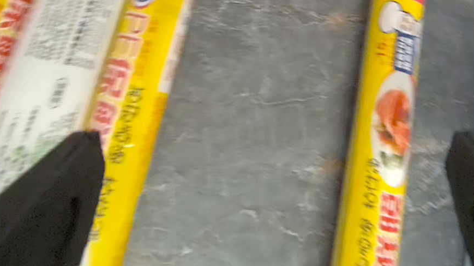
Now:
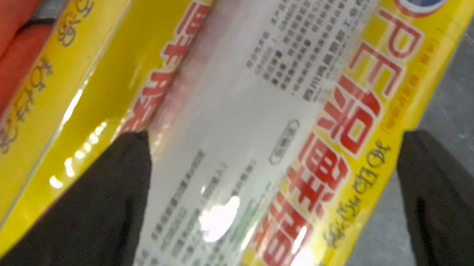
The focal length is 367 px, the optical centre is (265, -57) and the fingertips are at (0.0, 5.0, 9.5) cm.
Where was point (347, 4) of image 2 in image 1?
[82, 6]
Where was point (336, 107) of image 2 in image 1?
[106, 76]
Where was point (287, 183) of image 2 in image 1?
[74, 125]
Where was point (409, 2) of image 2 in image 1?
[138, 2]
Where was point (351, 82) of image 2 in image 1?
[112, 58]
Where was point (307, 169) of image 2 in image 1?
[93, 119]
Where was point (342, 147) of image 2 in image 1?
[111, 97]
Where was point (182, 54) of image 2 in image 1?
out of view
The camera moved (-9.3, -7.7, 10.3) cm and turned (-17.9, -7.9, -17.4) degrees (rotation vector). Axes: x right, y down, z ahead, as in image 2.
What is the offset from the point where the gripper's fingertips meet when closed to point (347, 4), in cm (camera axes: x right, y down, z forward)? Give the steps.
Match in image 1: (82, 6)
Lens distortion: small
Without the rotation = (82, 6) rotated by (17.9, 7.9, 17.4) degrees = (146, -156)
Disparity in x = 146 - 347 = -201 px
Pixels from centre = 146 - 265 = -119 px
Depth = (focal length × move right - pixels from centre × move ahead) / disparity = (367 × (-9.3) - (-119) × 10.3) / (-201) = (-3413.1 - (-1225.7)) / (-201) = -2187.4 / (-201) = 10.9 cm
Right of the camera = (x - centre x) × depth / focal length = (347 - 265) × 10.9 / 367 = 2.4 cm
Down from the camera = (y - centre y) × depth / focal length = (4 - (-57)) × 10.9 / 367 = 1.8 cm
Offset = (right, down, depth) - fingertips = (2.4, 1.8, 10.9) - (0.0, 5.0, 9.5) = (2.4, -3.2, 1.4) cm
Would closing now pinch that exact spot? no
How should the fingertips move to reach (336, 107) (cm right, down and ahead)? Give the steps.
Match in image 1: (106, 76)
Lens distortion: small
Without the rotation = (106, 76) rotated by (17.9, 7.9, 17.4) degrees = (155, -87)
Disparity in y = -87 - 107 = -194 px
Pixels from centre = -87 - (-57) = -30 px
Depth = (focal length × move down - pixels from centre × move ahead) / disparity = (367 × (-7.7) - (-30) × 10.3) / (-194) = (-2825.9 - (-309)) / (-194) = -2516.9 / (-194) = 13.0 cm
Right of the camera ≈ 2.5 cm
Down from the camera ≈ 5.5 cm
Offset = (right, down, depth) - fingertips = (2.5, 5.5, 13.0) - (0.0, 5.0, 9.5) = (2.5, 0.5, 3.5) cm
Would closing now pinch that exact spot? no
